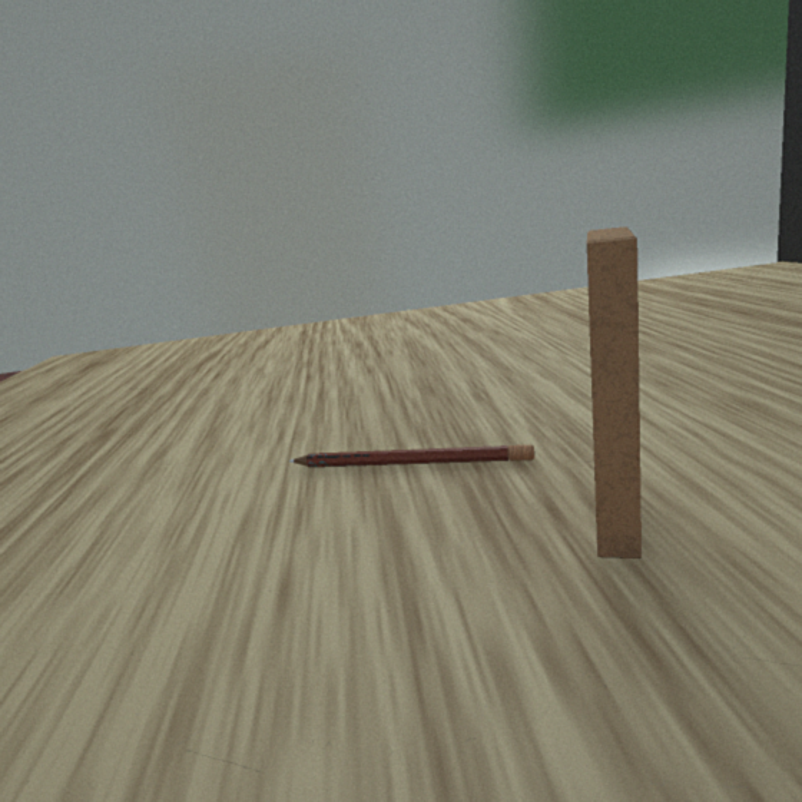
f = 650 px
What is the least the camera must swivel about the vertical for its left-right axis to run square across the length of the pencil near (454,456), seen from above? 77°
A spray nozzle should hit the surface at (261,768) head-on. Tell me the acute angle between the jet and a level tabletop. 90°
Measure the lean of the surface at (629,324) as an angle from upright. 0°
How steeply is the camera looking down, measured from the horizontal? 16°
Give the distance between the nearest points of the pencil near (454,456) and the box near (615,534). 0.048 meters
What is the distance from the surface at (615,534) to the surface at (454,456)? 0.119 meters
